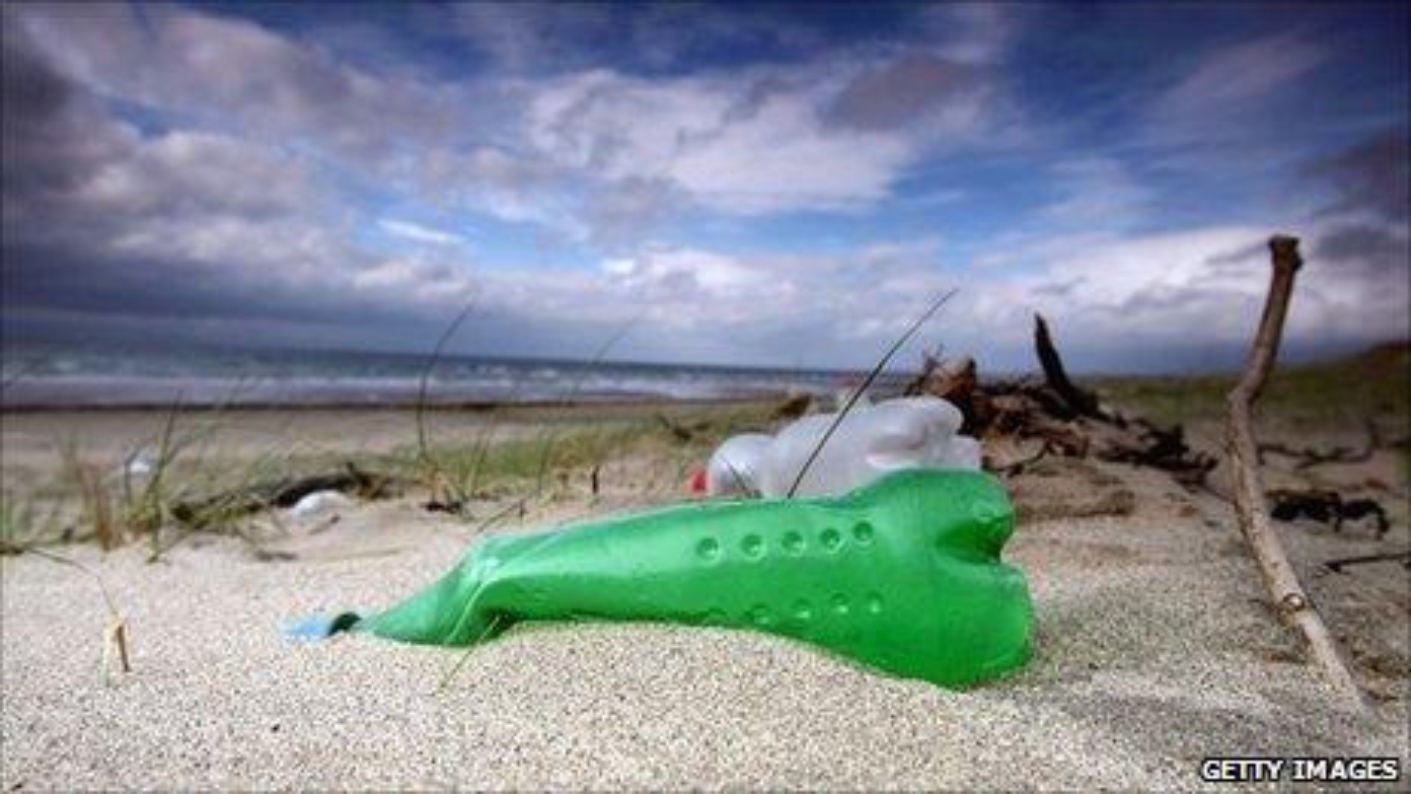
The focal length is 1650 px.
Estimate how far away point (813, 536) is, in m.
0.787
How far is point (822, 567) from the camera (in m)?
0.784
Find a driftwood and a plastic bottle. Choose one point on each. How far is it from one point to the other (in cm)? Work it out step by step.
Driftwood: at (1257, 494), depth ≈ 94.6 cm
Plastic bottle: at (764, 579), depth ≈ 78.9 cm
Offset in the image plane ≈ 29.0 cm
Depth offset = 94.6 - 78.9 = 15.7 cm
Total distance = √(offset in the image plane² + depth offset²) = √(29.0² + 15.7²) = 33.0 cm
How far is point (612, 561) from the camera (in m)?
0.812
